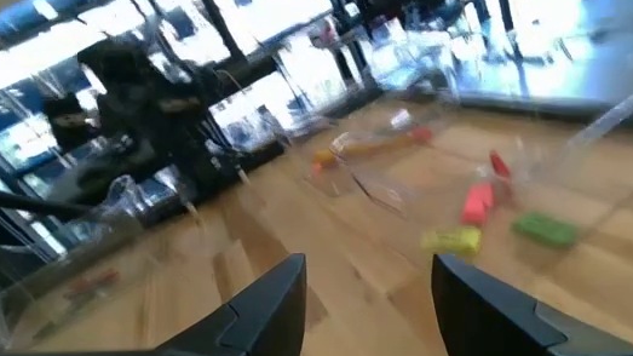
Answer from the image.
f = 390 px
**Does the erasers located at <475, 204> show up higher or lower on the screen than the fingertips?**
higher

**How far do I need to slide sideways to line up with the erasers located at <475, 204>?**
11.9cm right

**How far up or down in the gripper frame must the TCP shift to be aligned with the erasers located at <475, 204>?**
7.6cm down

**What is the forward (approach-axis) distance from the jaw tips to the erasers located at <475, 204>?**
24.7cm

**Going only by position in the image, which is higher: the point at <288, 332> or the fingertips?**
the fingertips

